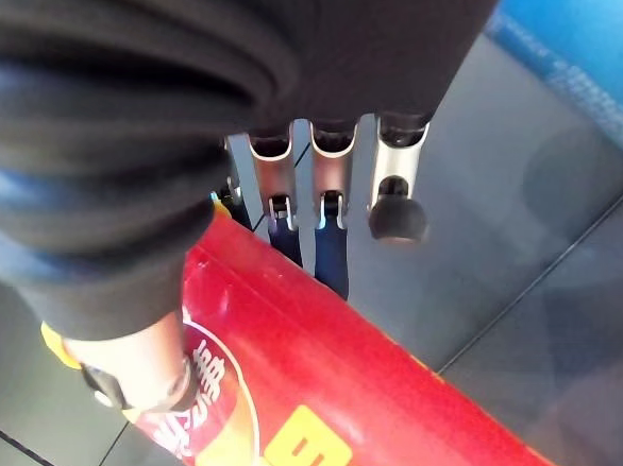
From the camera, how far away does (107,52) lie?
0.038 metres

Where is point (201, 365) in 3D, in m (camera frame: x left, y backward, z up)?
(0.037, -0.110, -0.045)

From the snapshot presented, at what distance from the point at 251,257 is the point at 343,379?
0.054 meters

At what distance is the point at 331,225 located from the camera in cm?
14.7

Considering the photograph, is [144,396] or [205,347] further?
[205,347]

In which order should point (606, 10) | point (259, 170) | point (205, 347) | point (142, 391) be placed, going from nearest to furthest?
point (142, 391) < point (205, 347) < point (259, 170) < point (606, 10)

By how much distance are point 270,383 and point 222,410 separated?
18 millimetres

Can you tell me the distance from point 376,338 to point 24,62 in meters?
0.113

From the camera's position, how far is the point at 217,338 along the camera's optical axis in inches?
4.41

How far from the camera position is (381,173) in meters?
0.132

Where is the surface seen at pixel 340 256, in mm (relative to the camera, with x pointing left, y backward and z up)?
(-13, -151, -11)

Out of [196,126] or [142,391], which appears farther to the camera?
[142,391]

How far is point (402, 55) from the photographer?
0.056 meters

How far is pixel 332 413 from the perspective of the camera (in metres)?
0.102

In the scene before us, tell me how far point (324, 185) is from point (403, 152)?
0.110 feet

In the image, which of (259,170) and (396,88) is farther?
(259,170)

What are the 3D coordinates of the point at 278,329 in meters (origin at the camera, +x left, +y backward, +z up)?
(0.012, -0.112, -0.033)

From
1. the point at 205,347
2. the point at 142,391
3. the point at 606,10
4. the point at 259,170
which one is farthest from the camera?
the point at 606,10

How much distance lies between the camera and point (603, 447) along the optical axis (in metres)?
0.169

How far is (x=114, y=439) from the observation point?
1.214ft

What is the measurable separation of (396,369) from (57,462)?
1.643 ft

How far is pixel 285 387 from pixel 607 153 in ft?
0.942

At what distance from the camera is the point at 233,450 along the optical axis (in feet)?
0.340
